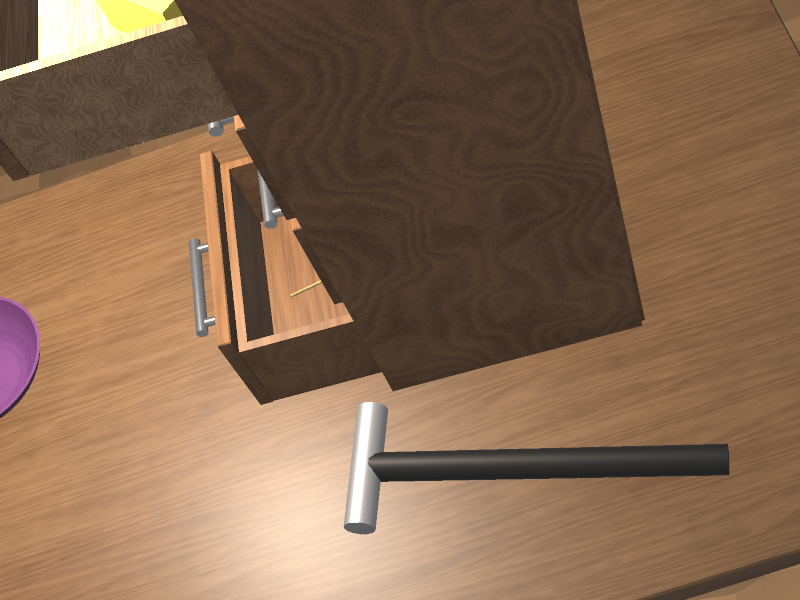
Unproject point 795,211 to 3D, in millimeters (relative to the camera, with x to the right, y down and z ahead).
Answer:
(346, -77, 1231)

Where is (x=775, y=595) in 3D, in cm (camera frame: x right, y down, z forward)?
(50.8, 40.0, 190.3)

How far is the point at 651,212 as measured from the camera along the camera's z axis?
4.159 ft

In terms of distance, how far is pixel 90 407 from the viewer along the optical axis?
1.313m

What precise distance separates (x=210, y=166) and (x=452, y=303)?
0.278 metres

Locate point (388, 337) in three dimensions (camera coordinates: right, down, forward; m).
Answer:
(-0.010, 0.031, 1.165)

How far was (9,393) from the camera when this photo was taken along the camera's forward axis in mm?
1340

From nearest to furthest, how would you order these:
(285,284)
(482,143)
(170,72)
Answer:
(170,72) → (482,143) → (285,284)

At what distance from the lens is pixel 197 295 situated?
1.258 meters

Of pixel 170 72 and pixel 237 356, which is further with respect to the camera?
pixel 237 356

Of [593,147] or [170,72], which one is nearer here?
[170,72]

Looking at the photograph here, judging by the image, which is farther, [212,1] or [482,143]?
[482,143]

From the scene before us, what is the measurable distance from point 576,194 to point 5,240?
0.674m

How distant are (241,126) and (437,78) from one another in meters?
0.138

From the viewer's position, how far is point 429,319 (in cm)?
115.2

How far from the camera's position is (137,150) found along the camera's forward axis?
262.2 centimetres

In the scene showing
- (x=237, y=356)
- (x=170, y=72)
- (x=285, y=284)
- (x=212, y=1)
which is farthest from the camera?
(x=285, y=284)

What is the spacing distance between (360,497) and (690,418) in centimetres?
27.9

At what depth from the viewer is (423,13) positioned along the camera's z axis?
863mm

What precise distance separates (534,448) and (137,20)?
468 millimetres

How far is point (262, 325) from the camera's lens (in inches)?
49.34

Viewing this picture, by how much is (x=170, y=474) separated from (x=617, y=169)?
0.493 metres

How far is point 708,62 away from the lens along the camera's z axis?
1338 millimetres
